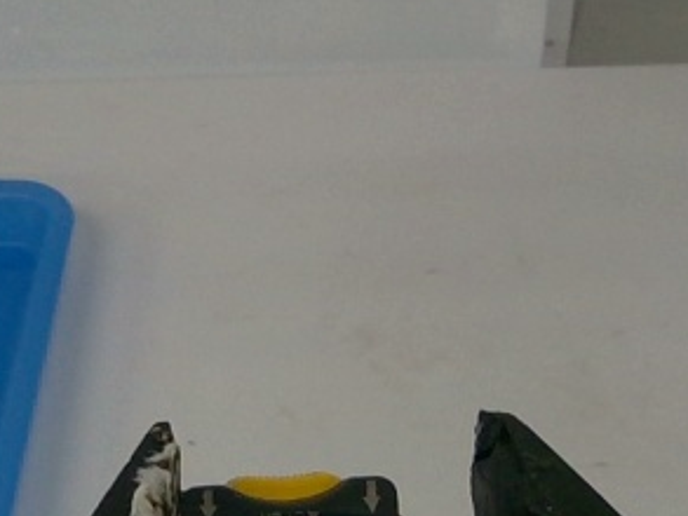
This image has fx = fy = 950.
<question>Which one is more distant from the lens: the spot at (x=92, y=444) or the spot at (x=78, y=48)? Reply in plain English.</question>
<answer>The spot at (x=78, y=48), I'd say.</answer>
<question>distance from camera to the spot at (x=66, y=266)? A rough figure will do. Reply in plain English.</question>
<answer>Estimated at 507 mm.</answer>
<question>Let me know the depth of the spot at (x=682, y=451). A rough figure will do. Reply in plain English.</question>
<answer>About 460 mm from the camera.</answer>
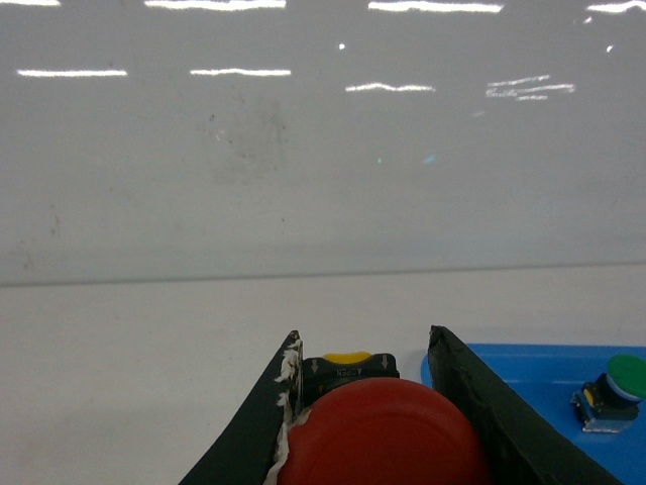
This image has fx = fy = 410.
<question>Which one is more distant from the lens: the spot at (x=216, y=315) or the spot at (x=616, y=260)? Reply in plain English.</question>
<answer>The spot at (x=616, y=260), I'd say.</answer>
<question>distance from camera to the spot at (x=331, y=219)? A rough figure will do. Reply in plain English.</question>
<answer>Estimated at 497 mm.</answer>
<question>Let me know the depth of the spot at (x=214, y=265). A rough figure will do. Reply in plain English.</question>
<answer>About 512 mm from the camera.</answer>
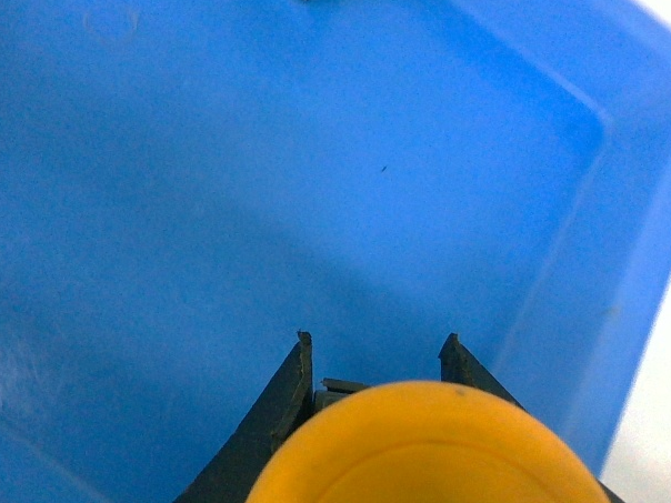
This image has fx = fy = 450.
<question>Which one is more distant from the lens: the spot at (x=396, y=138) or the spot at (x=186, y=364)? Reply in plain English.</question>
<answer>The spot at (x=396, y=138), I'd say.</answer>
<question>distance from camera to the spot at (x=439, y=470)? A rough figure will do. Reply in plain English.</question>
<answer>Estimated at 59 mm.</answer>
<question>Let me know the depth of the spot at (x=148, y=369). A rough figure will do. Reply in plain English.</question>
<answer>About 125 mm from the camera.</answer>
